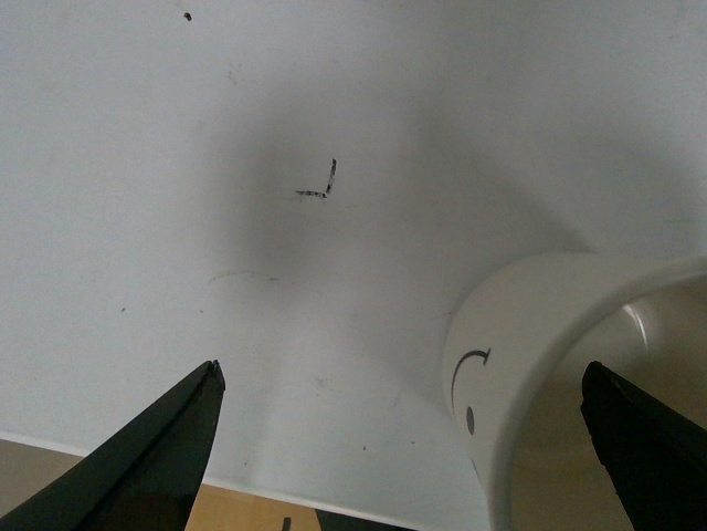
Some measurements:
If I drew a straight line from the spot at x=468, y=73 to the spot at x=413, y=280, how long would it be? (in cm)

7.9 cm

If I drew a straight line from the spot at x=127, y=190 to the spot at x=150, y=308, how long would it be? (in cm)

4.5 cm

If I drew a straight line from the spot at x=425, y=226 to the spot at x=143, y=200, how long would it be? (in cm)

10.7 cm

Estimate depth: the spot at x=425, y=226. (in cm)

16.4 cm

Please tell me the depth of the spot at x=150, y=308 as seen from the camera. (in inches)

6.7 in

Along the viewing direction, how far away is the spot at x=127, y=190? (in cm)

16.7 cm

